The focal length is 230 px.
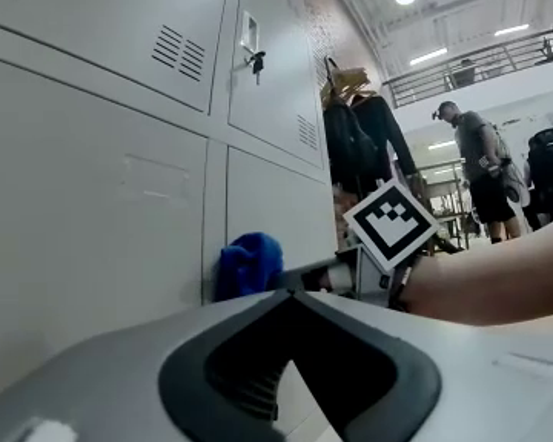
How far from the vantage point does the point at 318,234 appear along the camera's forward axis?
42.6 centimetres

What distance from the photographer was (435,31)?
116.30 inches

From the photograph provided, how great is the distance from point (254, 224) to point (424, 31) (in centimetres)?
534.4

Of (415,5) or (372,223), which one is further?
(415,5)

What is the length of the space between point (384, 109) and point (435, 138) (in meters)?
2.926

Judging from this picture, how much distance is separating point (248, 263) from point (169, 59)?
0.814 ft

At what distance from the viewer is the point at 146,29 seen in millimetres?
191

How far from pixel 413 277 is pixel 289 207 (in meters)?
0.220

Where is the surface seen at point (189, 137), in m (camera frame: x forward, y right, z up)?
(0.236, -0.097, 0.090)

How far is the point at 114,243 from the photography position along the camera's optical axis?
0.561 ft

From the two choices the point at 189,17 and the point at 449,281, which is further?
the point at 189,17

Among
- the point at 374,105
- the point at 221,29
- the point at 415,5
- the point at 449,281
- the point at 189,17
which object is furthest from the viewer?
the point at 415,5

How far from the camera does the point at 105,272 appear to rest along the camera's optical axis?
16.3cm

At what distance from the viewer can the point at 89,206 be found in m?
0.157

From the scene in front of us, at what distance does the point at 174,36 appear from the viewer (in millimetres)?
219

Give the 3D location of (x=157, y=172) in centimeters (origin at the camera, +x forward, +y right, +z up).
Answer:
(20.5, -11.4, 4.3)

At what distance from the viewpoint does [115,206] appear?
0.174 m

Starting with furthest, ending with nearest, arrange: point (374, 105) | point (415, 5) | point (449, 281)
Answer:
point (415, 5) > point (374, 105) > point (449, 281)

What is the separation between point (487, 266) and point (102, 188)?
0.337 metres

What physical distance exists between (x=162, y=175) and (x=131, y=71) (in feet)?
0.372

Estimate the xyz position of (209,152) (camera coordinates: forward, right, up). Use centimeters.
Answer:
(25.6, -7.8, 7.8)

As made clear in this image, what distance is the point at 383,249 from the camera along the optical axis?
186 millimetres

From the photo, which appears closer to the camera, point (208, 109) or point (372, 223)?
point (372, 223)
